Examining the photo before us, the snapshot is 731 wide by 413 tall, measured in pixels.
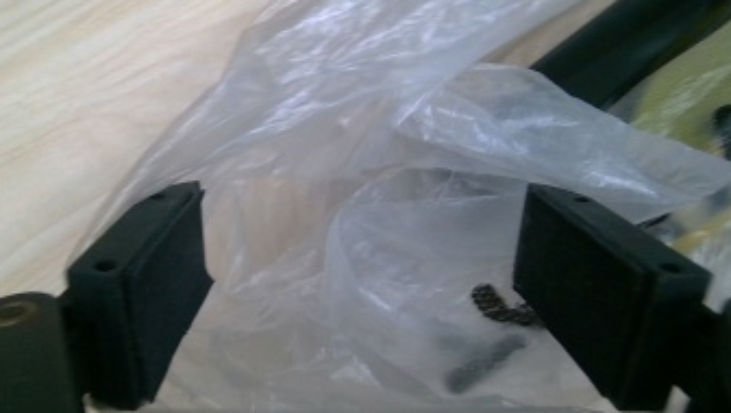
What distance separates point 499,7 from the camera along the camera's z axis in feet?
0.627

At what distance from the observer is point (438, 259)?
0.567ft

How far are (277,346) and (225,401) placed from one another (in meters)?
0.026

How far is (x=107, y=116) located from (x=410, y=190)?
11.3 cm

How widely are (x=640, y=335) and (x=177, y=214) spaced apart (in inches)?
3.19

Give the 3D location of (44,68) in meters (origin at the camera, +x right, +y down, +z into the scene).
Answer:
(-0.116, -0.050, 0.162)

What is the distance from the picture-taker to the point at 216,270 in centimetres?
16.4

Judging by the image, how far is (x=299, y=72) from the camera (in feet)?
0.576

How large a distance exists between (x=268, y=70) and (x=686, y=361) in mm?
150

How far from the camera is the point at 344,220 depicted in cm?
17.1

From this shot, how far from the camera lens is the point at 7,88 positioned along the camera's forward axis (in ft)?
0.521

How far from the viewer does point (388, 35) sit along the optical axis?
182 mm

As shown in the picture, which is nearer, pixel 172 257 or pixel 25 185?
pixel 172 257

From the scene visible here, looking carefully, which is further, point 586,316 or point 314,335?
point 314,335

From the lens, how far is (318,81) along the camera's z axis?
0.577ft

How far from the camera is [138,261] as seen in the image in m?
0.071

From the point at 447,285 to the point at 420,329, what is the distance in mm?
18

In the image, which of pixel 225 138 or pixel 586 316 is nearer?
pixel 586 316

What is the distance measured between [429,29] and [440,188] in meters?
0.063

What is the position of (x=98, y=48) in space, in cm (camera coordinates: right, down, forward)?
(-9.8, -5.8, 16.6)

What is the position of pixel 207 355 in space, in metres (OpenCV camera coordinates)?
(-0.055, 0.052, 0.159)
